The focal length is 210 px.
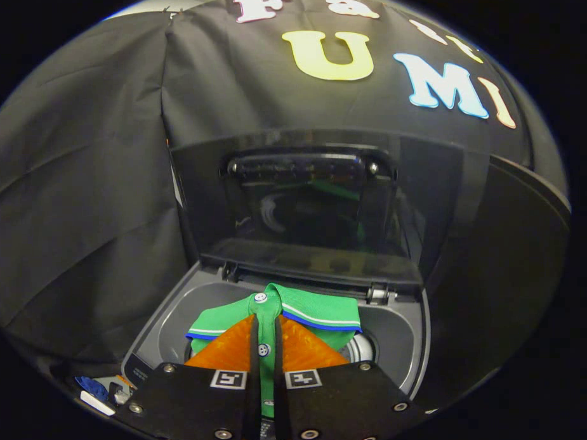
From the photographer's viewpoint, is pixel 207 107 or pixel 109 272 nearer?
pixel 109 272

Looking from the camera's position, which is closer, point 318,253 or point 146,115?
point 318,253

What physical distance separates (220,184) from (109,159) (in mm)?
489

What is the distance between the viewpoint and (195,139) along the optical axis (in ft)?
1.890

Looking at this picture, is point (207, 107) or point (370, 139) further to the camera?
point (207, 107)

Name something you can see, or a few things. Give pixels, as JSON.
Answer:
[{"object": "control panel strip", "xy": [136, 371]}, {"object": "green polo shirt", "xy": [313, 310]}, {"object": "top-loading washing machine", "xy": [214, 304]}]

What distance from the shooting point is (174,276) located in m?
0.626

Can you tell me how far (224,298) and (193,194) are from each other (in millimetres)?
188

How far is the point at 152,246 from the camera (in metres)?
0.560

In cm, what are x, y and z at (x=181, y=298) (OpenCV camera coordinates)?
(-16.0, 13.1, 25.0)

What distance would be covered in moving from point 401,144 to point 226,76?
0.652 metres

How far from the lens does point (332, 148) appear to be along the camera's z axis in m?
0.197

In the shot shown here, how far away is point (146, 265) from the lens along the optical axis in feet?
1.780

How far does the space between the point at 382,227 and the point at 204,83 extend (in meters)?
0.714

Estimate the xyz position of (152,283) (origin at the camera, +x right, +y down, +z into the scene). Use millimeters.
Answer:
(-475, 247, 558)

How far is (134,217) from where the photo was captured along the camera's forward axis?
0.503m

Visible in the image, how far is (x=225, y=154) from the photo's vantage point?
22.9cm

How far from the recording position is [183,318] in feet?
0.786
